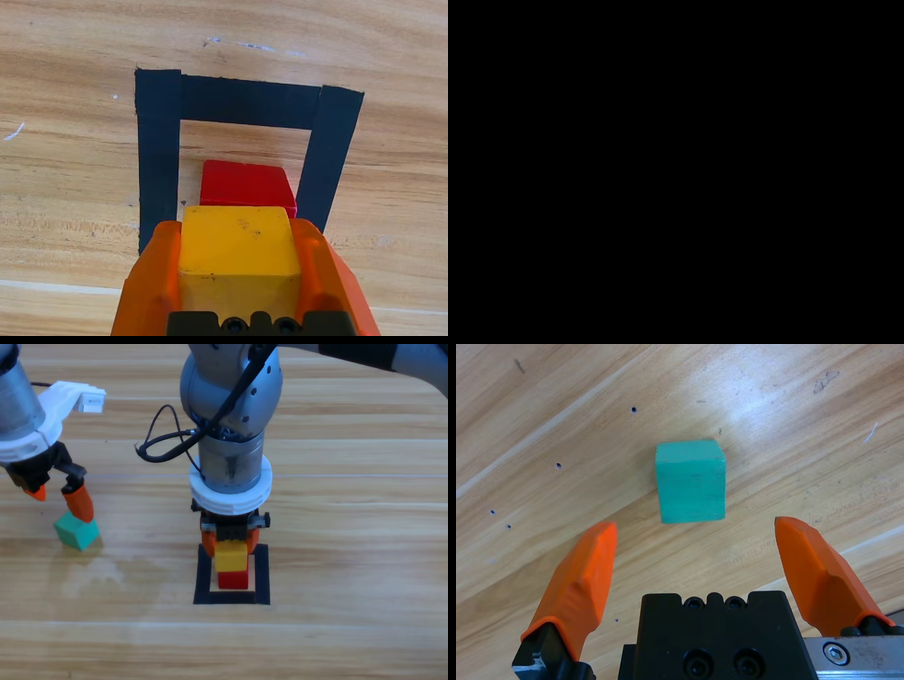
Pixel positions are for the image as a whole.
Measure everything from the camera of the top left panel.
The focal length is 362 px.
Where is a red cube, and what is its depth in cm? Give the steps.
Position in the image: (245, 184)
Edges: (202, 180), (293, 193)
Apparent span = √((293 - 202)² + (193 - 180)²) = 92 px
Actual span ≈ 4.0 cm
Depth = focal length · actual span / apparent span = 362 · 4.0 / 92 = 15.7 cm
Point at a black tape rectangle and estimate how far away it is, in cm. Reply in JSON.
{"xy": [246, 102], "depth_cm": 16.4}
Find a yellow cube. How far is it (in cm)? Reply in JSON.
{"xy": [239, 253], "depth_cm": 12.6}
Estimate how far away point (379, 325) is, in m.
0.239
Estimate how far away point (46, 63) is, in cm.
15.6
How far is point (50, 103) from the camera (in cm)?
16.5
